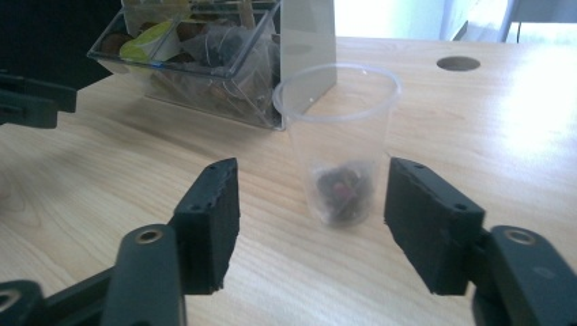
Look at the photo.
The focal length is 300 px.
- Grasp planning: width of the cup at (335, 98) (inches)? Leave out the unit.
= 2.2
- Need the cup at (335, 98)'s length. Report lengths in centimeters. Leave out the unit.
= 10.1
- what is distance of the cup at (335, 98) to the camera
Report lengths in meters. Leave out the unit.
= 0.206
